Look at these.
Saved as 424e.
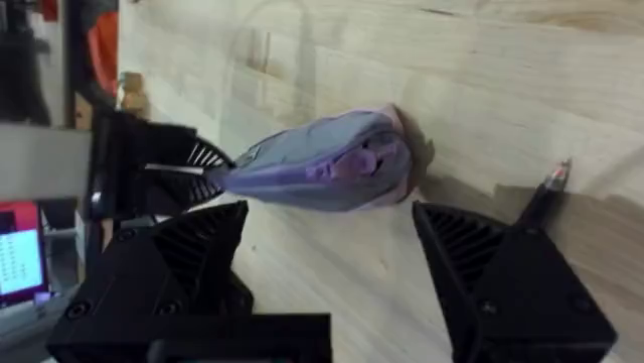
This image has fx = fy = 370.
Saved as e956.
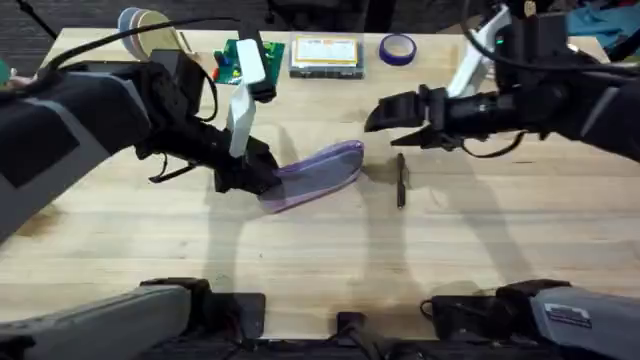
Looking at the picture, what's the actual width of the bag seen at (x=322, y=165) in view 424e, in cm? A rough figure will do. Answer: Maybe 8 cm.
